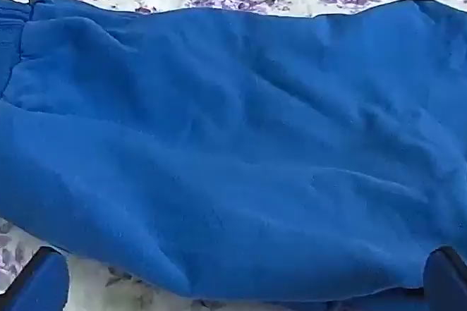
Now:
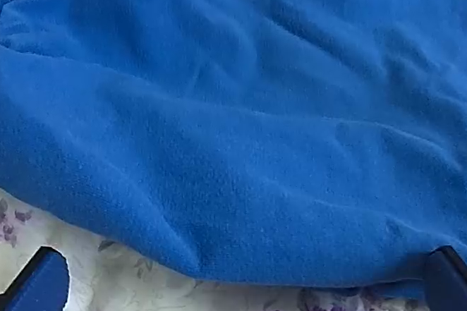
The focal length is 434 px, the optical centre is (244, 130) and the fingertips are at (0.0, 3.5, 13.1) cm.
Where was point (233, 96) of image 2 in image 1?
[222, 145]
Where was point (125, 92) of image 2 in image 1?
[125, 144]
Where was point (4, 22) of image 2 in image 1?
[15, 83]
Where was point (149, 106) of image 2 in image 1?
[146, 156]
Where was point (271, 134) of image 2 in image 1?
[255, 177]
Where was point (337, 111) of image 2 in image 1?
[315, 155]
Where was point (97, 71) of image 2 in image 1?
[100, 126]
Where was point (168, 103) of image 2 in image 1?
[163, 153]
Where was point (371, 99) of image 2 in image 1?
[347, 144]
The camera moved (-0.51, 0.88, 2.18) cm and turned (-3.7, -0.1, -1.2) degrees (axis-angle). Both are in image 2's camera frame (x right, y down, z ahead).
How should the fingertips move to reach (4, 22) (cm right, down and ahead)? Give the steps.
Same point in image 1: (15, 83)
Lens distortion: too large to triangulate
Depth by eye ≈ 15.5 cm
Right of the camera ≈ -9.9 cm
Down from the camera ≈ -4.5 cm
From the fingertips = (right, down, depth) - fingertips = (-9.9, -4.5, 15.5) - (0.0, 3.5, 13.1) = (-9.9, -8.0, 2.4) cm
Would the fingertips close on that exact spot? no
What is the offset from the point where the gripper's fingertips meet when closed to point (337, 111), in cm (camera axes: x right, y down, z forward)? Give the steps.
Same point in image 1: (315, 155)
Lens distortion: small
With the camera's turn undone = (315, 155) rotated by (3.7, 0.1, 1.2) degrees = (315, 128)
Parallax in x = 315 - 337 = -22 px
Pixels from centre = 315 - 244 = 71 px
Depth = (focal length × move right - pixels from centre × move ahead) / parallax = (434 × (-0.51) - 71 × 2.18) / (-22) = (-221.34 - 154.78) / (-22) = -376.12 / (-22) = 17.1 cm
Right of the camera = (x - centre x) × depth / focal length = (337 - 244) × 17.1 / 434 = 3.7 cm
Down from the camera = (y - centre y) × depth / focal length = (111 - 130) × 17.1 / 434 = -0.7 cm
From the fingertips = (right, down, depth) - fingertips = (3.7, -0.7, 17.1) - (0.0, 3.5, 13.1) = (3.7, -4.2, 4.0) cm
Would the fingertips close on that exact spot? no
